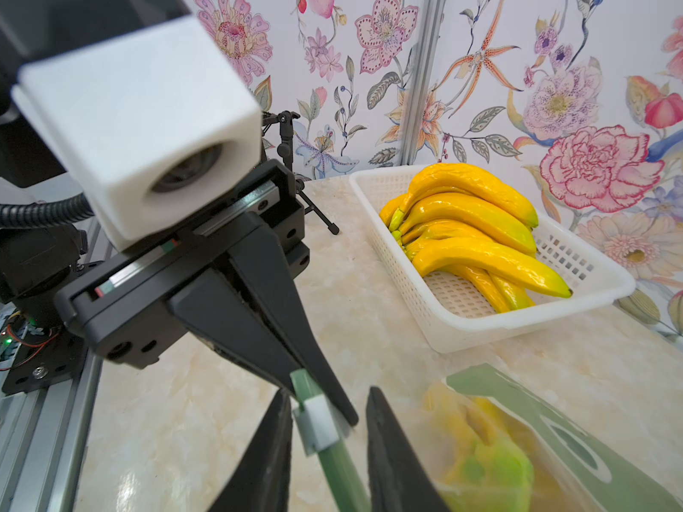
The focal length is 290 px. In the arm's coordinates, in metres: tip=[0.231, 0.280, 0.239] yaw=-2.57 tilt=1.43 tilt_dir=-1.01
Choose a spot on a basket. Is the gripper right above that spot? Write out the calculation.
Basket: at (488, 327)
Going straight down, the gripper lands at: (334, 413)
Gap right in the image ≈ 0.154 m
Gap up in the image ≈ 0.138 m
Image right, in the arm's axes = (cos(yaw), sin(yaw)) = (cos(-2.57), sin(-2.57)) = (-0.841, -0.541)
Image up, in the arm's axes = (-sin(yaw), cos(yaw)) = (0.541, -0.841)
Move = gap right * image right + gap up * image up = 0.154 * (-0.841, -0.541) + 0.138 * (0.541, -0.841) = (-0.055, -0.199) m
Goal = tip + move = (0.231, 0.280) + (-0.055, -0.199) = (0.176, 0.081) m
Distance to move = sqrt((-0.055)^2 + (-0.199)^2) = 0.206 m
Lined up (within 0.02 m)? 0.206 >= 0.02, so no
